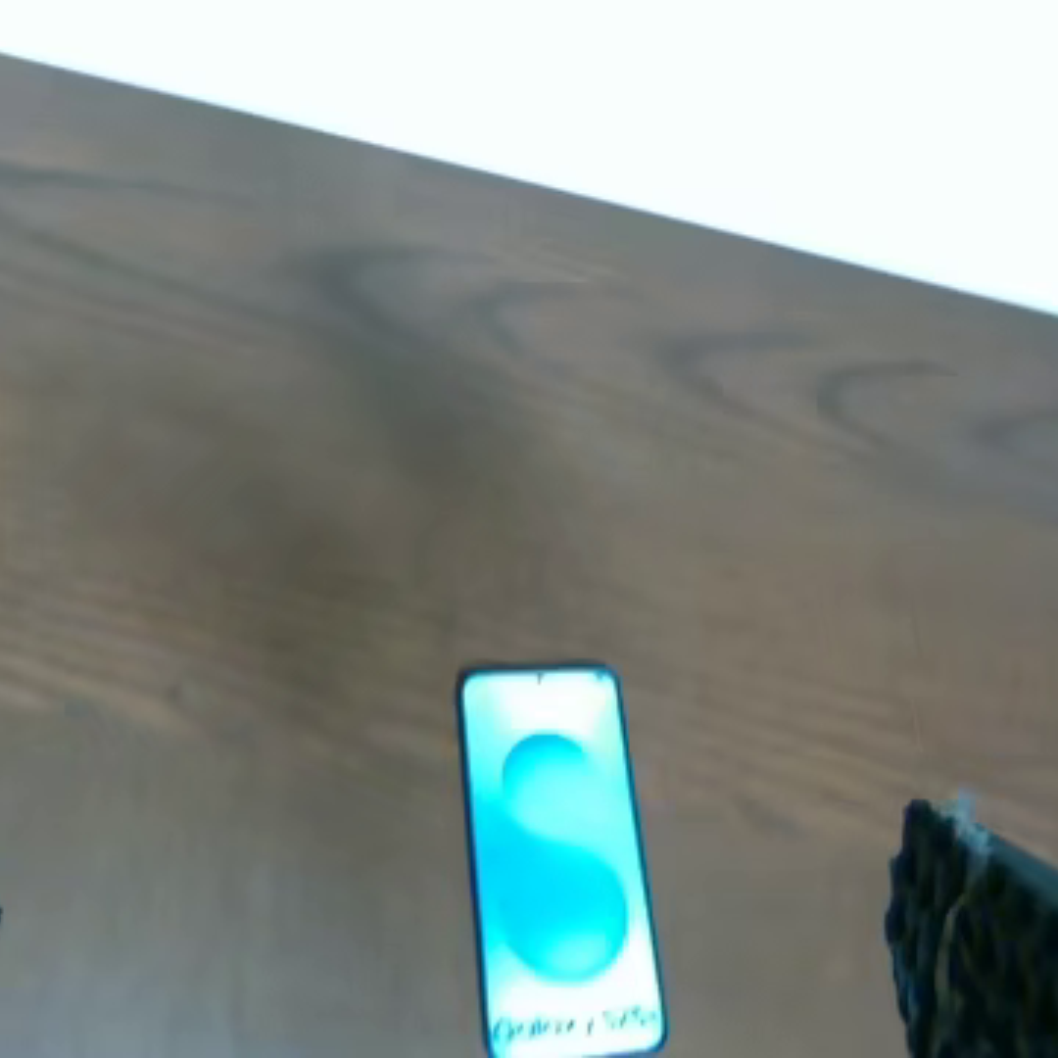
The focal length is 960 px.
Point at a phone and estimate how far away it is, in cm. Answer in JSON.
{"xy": [553, 836], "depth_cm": 40.6}
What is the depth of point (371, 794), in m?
0.407
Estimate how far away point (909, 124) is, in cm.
50.5
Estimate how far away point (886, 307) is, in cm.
58.4
